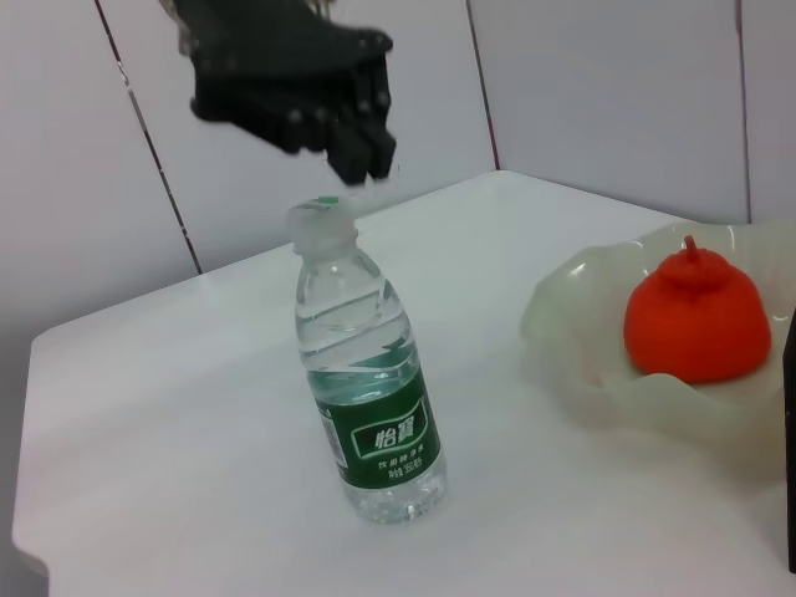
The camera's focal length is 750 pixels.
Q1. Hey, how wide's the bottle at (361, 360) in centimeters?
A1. 5.6 centimeters.

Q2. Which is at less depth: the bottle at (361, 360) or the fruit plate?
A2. The bottle.

